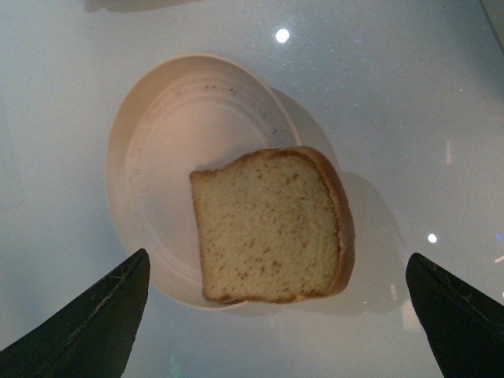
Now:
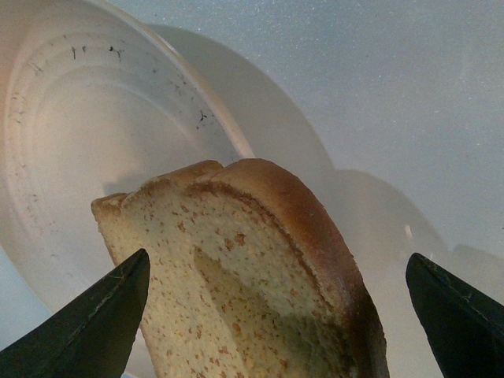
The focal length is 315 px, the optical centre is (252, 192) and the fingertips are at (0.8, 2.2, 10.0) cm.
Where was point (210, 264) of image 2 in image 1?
[273, 195]
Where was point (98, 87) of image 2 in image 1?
[214, 107]
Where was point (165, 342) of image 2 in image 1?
[221, 260]
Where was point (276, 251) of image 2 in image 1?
[312, 180]
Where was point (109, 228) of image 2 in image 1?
[200, 187]
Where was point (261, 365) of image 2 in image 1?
[290, 250]
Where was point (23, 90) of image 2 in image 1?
[162, 103]
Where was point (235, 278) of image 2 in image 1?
[286, 200]
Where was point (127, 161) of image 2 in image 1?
[218, 152]
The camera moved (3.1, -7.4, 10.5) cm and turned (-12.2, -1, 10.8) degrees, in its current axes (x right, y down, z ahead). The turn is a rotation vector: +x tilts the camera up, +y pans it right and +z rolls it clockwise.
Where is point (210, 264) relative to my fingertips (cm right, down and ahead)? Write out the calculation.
Match in image 1: (273, 195)
Lens distortion: small
Without the rotation = (273, 195) rotated by (12.2, 1, -10.8) degrees = (273, 123)
Disparity in y = 123 - 264 = -141 px
Pixels from centre = 123 - 192 = -69 px
Depth = (focal length × move down - pixels from centre × move ahead) / disparity = (315 × (-7.4) - (-69) × 10.5) / (-141) = (-2331 - (-724.5)) / (-141) = -1606.5 / (-141) = 11.4 cm
Right of the camera = (x - centre x) × depth / focal length = (210 - 252) × 11.4 / 315 = -1.5 cm
Down from the camera = (y - centre y) × depth / focal length = (264 - 192) × 11.4 / 315 = 2.6 cm
From the fingertips = (right, down, depth) - fingertips = (-1.5, 2.6, 11.4) - (0.8, 2.2, 10.0) = (-2.3, 0.4, 1.4) cm
Would the fingertips close on that exact spot? maybe
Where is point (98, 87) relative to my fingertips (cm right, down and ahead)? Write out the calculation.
Match in image 1: (214, 107)
Lens distortion: small
Without the rotation = (214, 107) rotated by (12.2, 1, -10.8) degrees = (194, 39)
Disparity in x = 194 - 98 = 96 px
Pixels from centre = 194 - 252 = -58 px
Depth = (focal length × move right - pixels from centre × move ahead) / disparity = (315 × 3.1 - (-58) × 10.5) / 96 = (976.5 - (-609)) / 96 = 1585.5 / 96 = 16.5 cm
Right of the camera = (x - centre x) × depth / focal length = (98 - 252) × 16.5 / 315 = -8.1 cm
Down from the camera = (y - centre y) × depth / focal length = (87 - 192) × 16.5 / 315 = -5.5 cm
From the fingertips = (right, down, depth) - fingertips = (-8.1, -5.5, 16.5) - (0.8, 2.2, 10.0) = (-8.9, -7.7, 6.5) cm
Would the fingertips close on that exact spot? no
